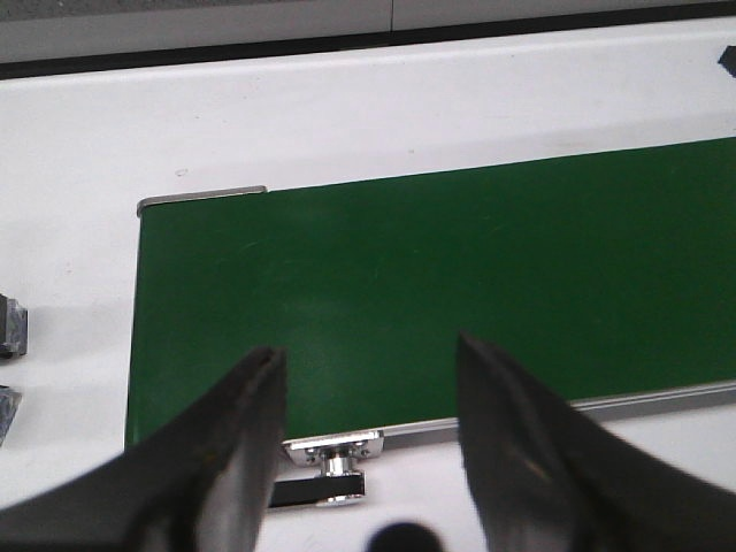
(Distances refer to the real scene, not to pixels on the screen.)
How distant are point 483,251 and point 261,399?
24.4 centimetres

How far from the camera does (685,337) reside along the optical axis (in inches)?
11.94

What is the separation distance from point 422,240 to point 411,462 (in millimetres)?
135

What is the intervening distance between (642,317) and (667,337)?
16 mm

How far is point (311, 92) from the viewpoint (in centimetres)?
47.7

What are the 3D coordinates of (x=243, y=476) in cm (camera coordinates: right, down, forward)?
(-2.0, 3.6, 8.9)

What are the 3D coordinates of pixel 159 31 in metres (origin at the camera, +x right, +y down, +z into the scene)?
(-0.175, -0.183, 0.474)

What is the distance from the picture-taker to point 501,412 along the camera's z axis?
97 millimetres

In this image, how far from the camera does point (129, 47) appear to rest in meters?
0.485

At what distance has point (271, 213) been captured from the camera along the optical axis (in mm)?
341

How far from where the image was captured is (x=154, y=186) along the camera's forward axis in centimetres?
43.4

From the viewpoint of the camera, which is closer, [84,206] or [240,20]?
[84,206]

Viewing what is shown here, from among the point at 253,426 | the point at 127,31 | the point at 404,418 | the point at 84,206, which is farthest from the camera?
the point at 127,31

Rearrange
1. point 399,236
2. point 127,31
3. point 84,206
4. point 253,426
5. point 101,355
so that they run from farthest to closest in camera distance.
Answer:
point 127,31 > point 84,206 > point 101,355 > point 399,236 > point 253,426

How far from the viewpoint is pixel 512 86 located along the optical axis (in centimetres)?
47.7

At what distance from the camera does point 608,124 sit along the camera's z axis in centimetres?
45.7

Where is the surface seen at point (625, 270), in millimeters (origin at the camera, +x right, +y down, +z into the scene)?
(145, 12, 322)

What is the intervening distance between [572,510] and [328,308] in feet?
0.813

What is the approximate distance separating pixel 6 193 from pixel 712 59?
58.7 cm

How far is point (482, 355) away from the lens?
11.4cm

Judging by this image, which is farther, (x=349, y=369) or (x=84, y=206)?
(x=84, y=206)

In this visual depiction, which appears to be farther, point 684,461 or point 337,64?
point 337,64

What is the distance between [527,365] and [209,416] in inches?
9.38
